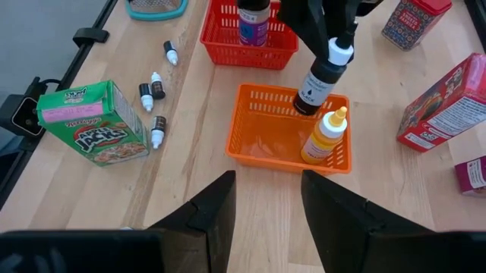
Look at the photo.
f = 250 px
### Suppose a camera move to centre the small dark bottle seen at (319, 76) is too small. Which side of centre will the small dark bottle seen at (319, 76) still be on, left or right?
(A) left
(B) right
B

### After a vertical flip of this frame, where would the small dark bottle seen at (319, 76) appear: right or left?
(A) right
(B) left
A

